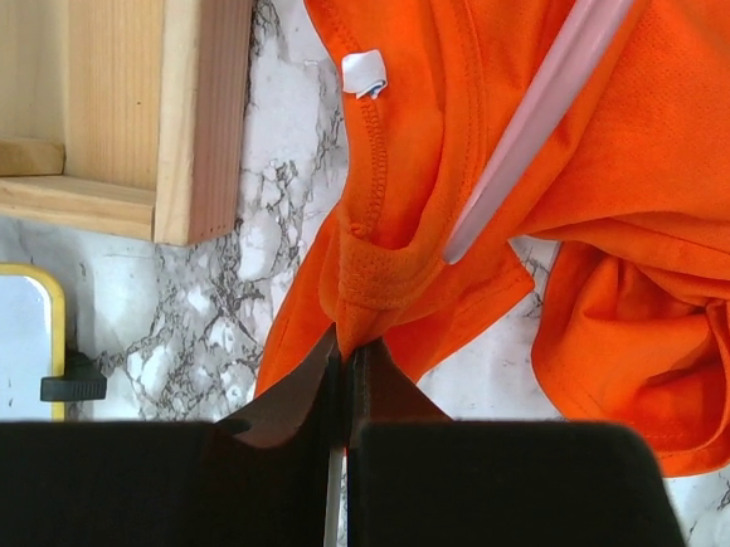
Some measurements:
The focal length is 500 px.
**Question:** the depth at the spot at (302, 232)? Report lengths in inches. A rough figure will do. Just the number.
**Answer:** 10

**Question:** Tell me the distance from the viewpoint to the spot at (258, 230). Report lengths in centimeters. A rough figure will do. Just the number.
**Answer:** 26

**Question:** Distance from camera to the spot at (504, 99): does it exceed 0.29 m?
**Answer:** no

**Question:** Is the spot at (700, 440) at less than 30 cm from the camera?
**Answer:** yes

